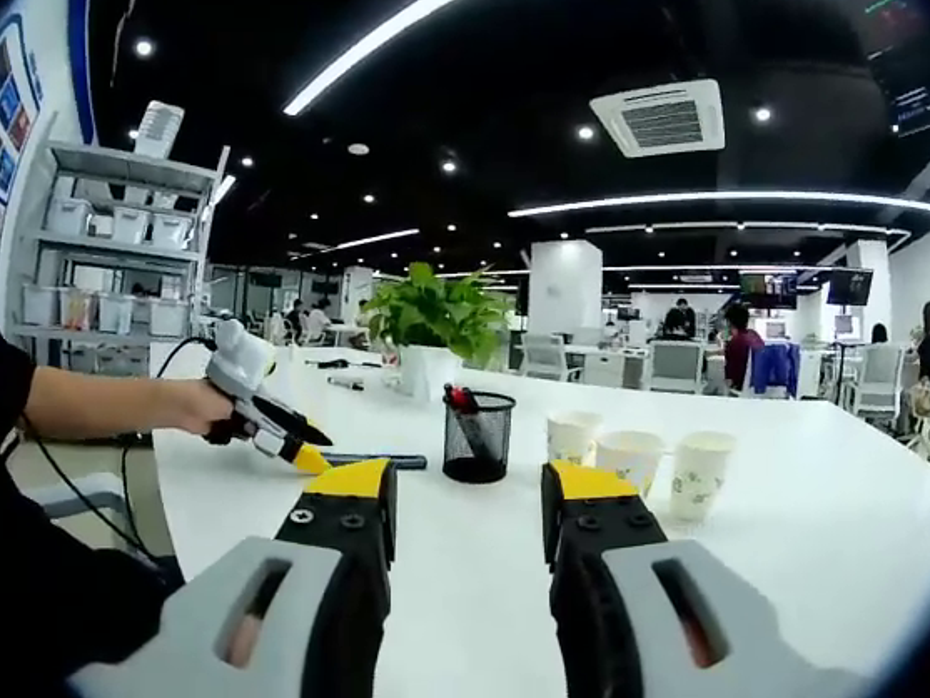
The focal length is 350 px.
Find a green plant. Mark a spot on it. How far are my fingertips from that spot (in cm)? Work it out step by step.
Where the fingertips would meet: at (486, 449), depth ≈ 12.8 cm
Green plant: at (418, 311), depth ≈ 78.1 cm
Forward = object depth - fingertip depth = 78.1 - 12.8 = 65.3 cm
Right of the fingertips ≈ -9.8 cm
Down from the fingertips ≈ -4.4 cm
Straight-line distance = √(forward² + right² + down²) = √(65.3² + (-9.8)² + (-4.4)²) = 66.2 cm
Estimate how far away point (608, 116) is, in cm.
215.0
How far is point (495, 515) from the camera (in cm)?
30.3
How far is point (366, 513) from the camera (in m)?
0.073
